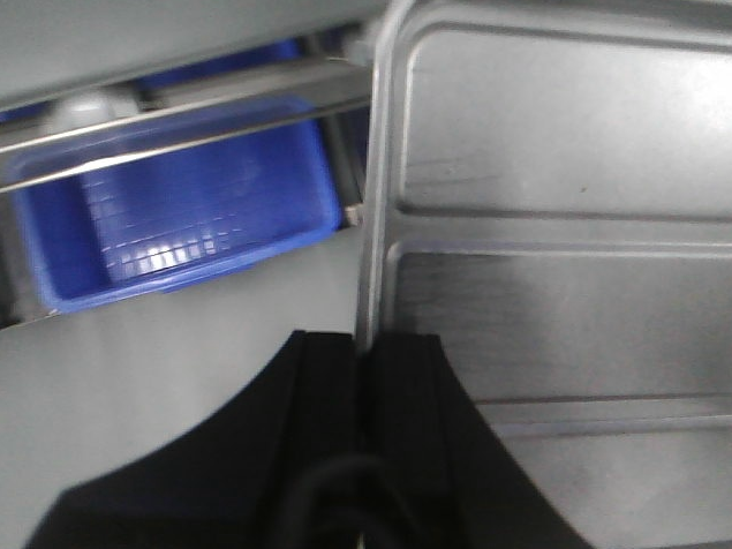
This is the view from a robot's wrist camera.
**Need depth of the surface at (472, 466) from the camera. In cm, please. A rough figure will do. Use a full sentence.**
Measured from the camera, the surface at (472, 466) is 8 cm away.

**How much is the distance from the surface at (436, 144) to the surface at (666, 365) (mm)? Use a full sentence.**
The segment joining the surface at (436, 144) and the surface at (666, 365) has a length of 87 mm.

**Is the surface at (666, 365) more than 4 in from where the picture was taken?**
yep

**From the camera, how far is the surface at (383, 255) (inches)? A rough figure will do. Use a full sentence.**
The depth of the surface at (383, 255) is 5 in.

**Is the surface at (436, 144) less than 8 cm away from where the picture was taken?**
nope

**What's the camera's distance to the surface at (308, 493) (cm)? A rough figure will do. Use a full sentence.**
In camera coordinates, the surface at (308, 493) has a depth of 7 cm.

